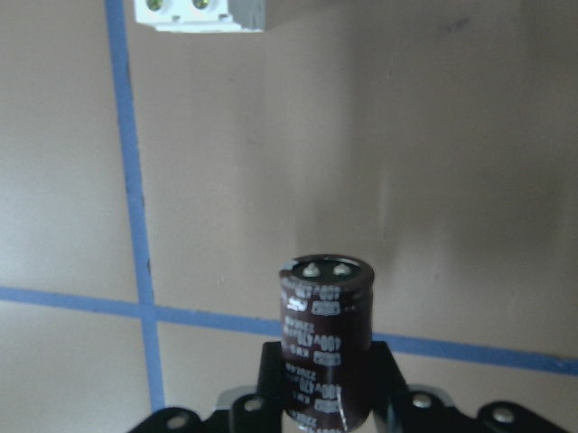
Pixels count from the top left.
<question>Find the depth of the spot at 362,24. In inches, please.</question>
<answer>6.4</answer>
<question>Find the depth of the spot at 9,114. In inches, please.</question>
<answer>8.0</answer>
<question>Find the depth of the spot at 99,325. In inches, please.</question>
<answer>9.0</answer>
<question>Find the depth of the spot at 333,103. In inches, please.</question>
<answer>6.8</answer>
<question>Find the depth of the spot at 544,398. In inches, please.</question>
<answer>7.3</answer>
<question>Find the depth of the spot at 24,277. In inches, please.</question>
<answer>9.1</answer>
